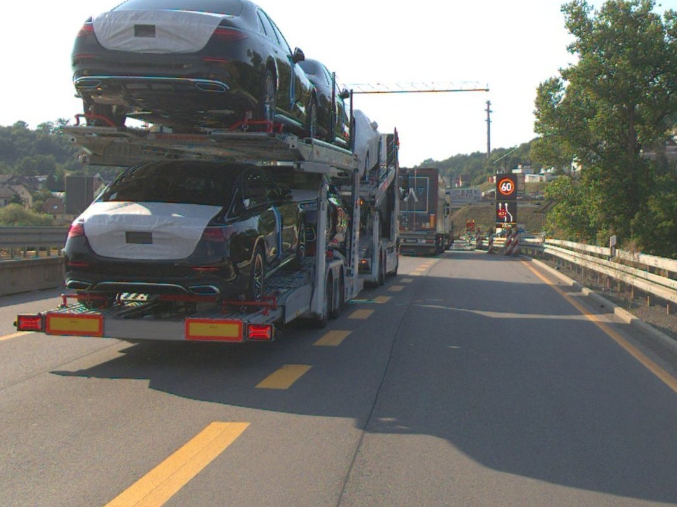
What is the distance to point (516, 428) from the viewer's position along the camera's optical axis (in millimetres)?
7557

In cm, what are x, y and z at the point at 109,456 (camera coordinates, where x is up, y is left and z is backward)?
(-121, 142, -662)

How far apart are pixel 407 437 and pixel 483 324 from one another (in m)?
8.17

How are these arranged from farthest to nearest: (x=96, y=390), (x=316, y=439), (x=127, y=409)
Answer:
(x=96, y=390)
(x=127, y=409)
(x=316, y=439)

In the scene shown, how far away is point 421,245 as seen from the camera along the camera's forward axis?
49292 mm

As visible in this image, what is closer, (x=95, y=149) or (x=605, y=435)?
(x=605, y=435)

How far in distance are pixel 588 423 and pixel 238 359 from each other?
3.82 metres

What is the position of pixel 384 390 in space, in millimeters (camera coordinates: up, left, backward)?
(-1168, -414, -9238)

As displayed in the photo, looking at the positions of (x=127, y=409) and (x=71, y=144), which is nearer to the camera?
(x=127, y=409)

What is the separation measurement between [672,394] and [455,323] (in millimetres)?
6475

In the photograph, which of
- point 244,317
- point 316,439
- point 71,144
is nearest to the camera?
point 316,439

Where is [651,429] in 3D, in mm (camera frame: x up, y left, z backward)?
(-1246, -2314, -7473)

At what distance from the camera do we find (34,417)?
7.84 metres

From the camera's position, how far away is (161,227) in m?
9.80

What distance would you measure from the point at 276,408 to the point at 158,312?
12.2 ft

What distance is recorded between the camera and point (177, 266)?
32.2 feet

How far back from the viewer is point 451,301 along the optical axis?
19483 millimetres

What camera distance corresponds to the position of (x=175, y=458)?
6595 millimetres

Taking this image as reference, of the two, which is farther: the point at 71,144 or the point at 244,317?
the point at 71,144

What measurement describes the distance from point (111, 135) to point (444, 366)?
418 cm

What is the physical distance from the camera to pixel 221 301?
11487 mm

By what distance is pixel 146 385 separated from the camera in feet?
30.7

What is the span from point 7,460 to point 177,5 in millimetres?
4911
